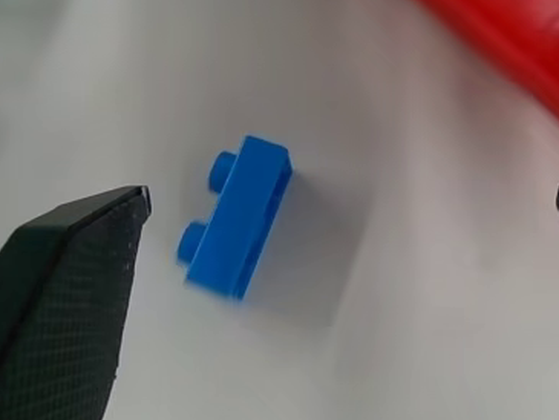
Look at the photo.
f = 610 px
What's the camera's distance to pixel 13,26? Measure in inches. roughly 6 inches
distance camera pixel 123,144
Measure in inches. roughly 6 inches
Using depth, how far is pixel 388,138 from pixel 45,100? Measure in inches. roughly 3 inches
Determine whether the tiny blue block at 238,215 is located at a distance greater than 2 inches from the camera. yep
Pixel 94,95 is how far from the camera? Measure in inches. roughly 6 inches
depth check: pixel 273,152 vs pixel 25,55, which is farther pixel 25,55
Pixel 388,138 is how far from the camera? Measure in inches. roughly 5 inches
How far from the camera would you say pixel 45,100 is? Measure in inches. roughly 6 inches
